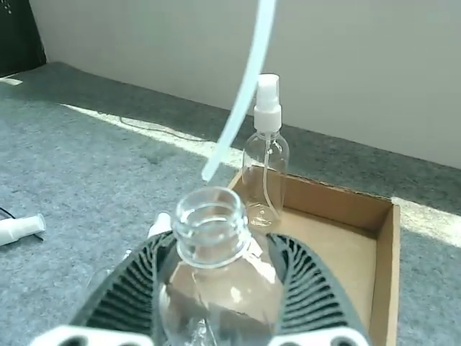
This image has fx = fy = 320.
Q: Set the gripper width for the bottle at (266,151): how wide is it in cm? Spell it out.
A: four centimetres
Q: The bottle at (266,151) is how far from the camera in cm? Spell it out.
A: twenty-seven centimetres
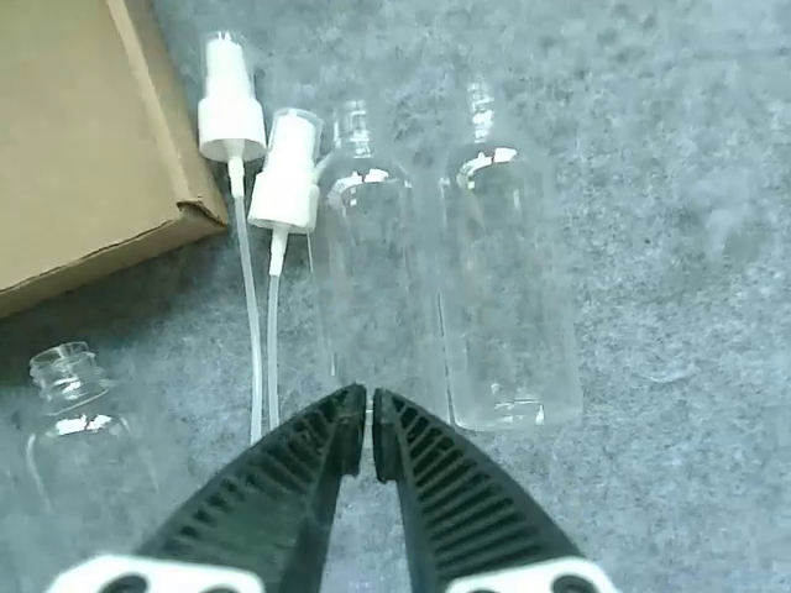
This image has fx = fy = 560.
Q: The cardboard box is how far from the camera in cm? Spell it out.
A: twenty-one centimetres
